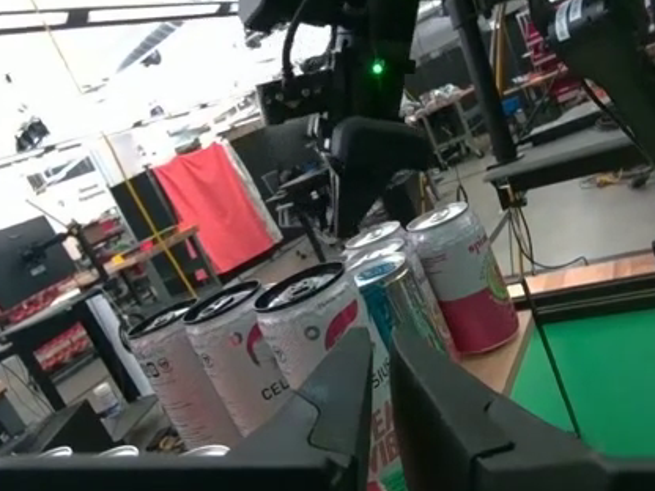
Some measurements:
Seen from the camera, of the surface at [202, 159] and the surface at [501, 177] the further one is the surface at [202, 159].
The distance between the lens and the surface at [216, 54] is 18 feet.
The vector from the surface at [115, 79] to the surface at [216, 54] has a length of 3 feet.
The range from the camera to the surface at [207, 84] is 18 feet.
The distance between the lens and the surface at [227, 307] is 1 foot.
Of the surface at [375, 98] and the surface at [115, 79], the camera is farther from the surface at [115, 79].
As the crow flies, the surface at [501, 177] to the surface at [207, 84] is 16 feet.
